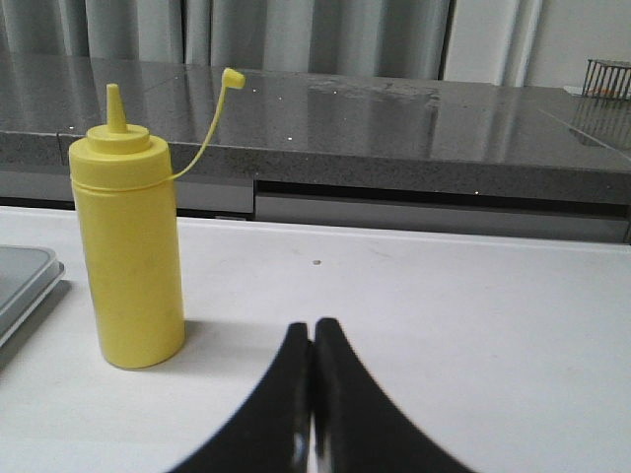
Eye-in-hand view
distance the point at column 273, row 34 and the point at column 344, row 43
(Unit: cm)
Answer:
About 16.6 cm apart.
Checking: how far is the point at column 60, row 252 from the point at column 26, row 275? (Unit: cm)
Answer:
Around 11.1 cm, point to point.
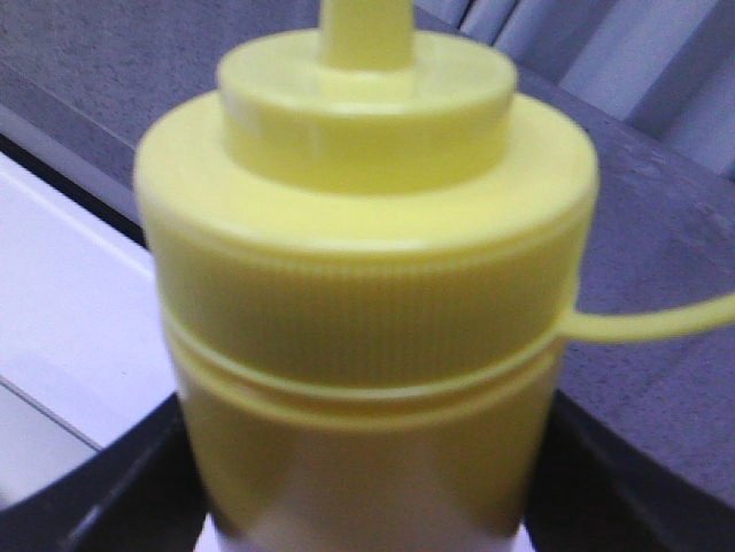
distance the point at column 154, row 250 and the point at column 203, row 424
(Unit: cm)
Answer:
About 2.7 cm apart.
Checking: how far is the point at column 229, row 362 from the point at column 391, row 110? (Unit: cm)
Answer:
Around 3.4 cm, point to point.
